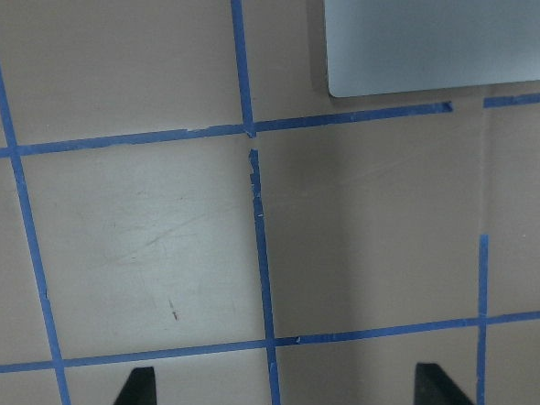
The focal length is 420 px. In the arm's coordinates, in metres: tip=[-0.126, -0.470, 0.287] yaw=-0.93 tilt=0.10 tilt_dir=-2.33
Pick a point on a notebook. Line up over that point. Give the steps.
Notebook: pixel (430, 47)
Spot straight below the gripper: (256, 217)
Gap right in the picture ≈ 0.171 m
Gap up in the picture ≈ 0.171 m
Picture right, in the arm's axes = (cos(yaw), sin(yaw)) = (cos(-0.93), sin(-0.93)) = (0.598, -0.802)
Picture up, in the arm's axes = (-sin(yaw), cos(yaw)) = (0.802, 0.598)
Move = gap right * picture right + gap up * picture up = 0.171 * (0.598, -0.802) + 0.171 * (0.802, 0.598) = (0.239, -0.035) m
New position = tip + move = (-0.126, -0.470) + (0.239, -0.035) = (0.113, -0.505) m
Length of the move = sqrt(0.239^2 + (-0.035)^2) = 0.242 m
Lined up already (within 0.02 m)? 0.242 >= 0.02, so no
